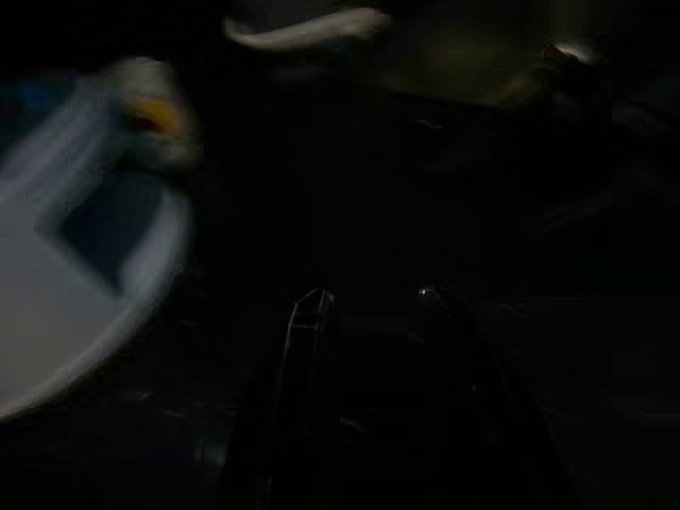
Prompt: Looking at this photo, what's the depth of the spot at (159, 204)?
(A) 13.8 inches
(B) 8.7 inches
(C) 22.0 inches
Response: A

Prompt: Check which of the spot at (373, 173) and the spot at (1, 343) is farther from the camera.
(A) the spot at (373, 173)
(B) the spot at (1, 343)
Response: A

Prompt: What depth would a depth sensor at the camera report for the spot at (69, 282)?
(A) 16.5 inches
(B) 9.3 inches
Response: B

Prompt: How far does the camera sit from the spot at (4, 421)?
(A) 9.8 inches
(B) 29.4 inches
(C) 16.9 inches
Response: A

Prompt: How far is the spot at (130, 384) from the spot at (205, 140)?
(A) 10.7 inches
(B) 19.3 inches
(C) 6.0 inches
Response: A

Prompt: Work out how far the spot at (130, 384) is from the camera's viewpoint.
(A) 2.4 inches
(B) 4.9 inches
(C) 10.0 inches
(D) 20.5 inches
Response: C

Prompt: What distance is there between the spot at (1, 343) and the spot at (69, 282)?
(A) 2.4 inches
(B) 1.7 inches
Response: B

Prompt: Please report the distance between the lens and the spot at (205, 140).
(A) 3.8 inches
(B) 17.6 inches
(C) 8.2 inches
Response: B

